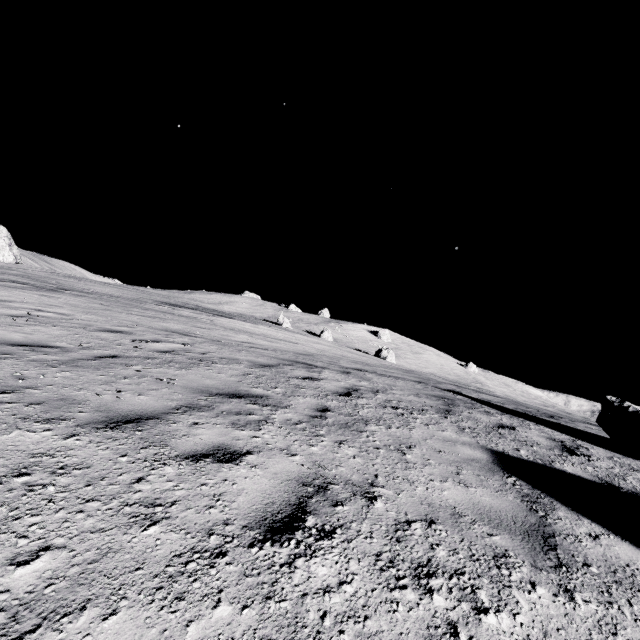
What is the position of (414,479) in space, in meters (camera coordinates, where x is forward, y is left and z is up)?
(3.41, -1.01, -1.70)

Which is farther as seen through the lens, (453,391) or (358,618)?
(453,391)

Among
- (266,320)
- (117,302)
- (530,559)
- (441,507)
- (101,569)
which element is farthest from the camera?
(266,320)

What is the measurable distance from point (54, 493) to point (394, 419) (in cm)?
450

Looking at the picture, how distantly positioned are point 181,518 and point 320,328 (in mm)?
68352

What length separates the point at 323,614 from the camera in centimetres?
175

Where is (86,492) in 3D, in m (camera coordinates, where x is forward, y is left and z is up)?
(2.29, 1.67, -1.24)

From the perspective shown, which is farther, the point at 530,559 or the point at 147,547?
the point at 530,559

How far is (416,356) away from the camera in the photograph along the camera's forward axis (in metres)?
70.1

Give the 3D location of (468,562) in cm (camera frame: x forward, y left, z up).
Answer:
(231, -107, -175)

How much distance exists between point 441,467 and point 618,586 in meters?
1.68

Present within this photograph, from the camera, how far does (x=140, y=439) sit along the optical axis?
122 inches

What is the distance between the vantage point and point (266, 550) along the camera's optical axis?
6.86 ft

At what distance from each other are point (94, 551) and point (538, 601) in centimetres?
279

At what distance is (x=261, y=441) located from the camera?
3586mm

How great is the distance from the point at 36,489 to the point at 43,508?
0.76 ft

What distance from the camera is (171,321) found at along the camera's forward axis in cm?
1217

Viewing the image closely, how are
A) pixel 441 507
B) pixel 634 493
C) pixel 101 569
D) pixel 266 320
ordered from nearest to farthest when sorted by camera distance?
pixel 101 569 < pixel 441 507 < pixel 634 493 < pixel 266 320

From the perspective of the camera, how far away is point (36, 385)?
13.0ft

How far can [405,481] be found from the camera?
3330 mm

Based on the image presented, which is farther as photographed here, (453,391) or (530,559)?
(453,391)

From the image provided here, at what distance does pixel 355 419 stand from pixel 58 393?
3928 mm

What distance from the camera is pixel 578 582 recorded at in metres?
2.33
